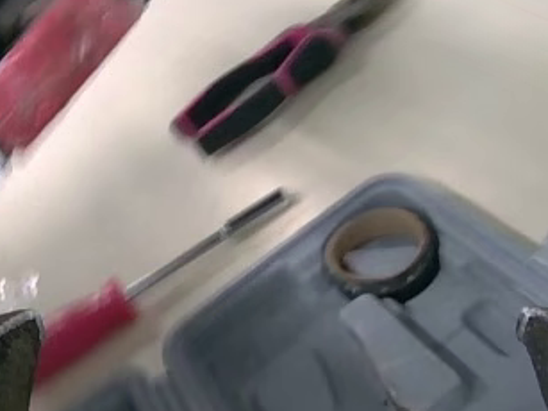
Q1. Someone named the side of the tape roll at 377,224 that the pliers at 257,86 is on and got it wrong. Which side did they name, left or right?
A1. Right

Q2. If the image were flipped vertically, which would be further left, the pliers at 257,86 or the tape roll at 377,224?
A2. The pliers

